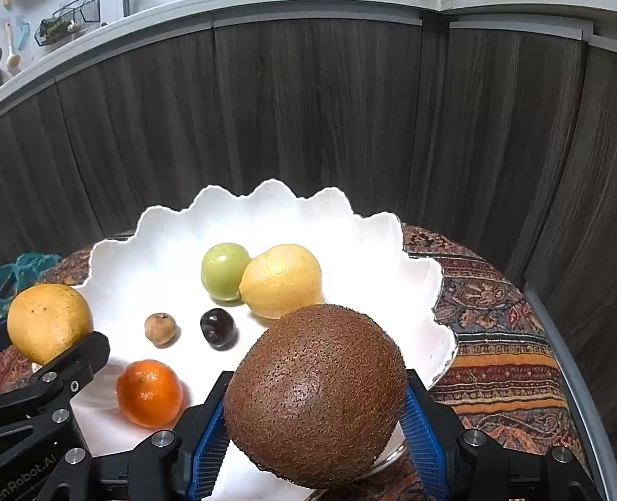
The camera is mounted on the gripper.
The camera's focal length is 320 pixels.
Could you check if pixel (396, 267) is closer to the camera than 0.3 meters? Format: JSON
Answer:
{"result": true}
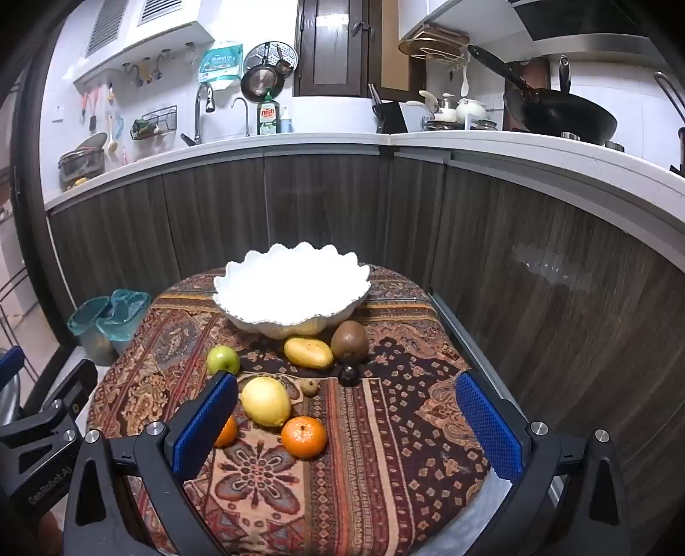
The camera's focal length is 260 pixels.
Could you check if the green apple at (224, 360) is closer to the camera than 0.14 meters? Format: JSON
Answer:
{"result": false}
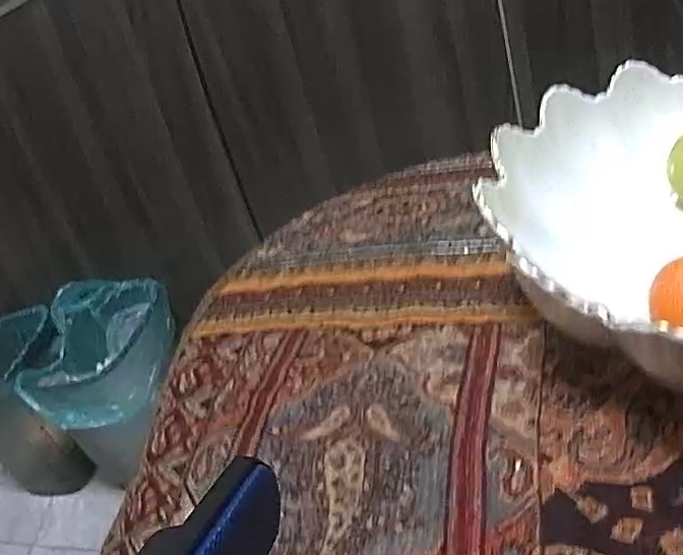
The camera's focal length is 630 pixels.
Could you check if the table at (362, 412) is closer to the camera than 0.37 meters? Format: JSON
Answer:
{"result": true}
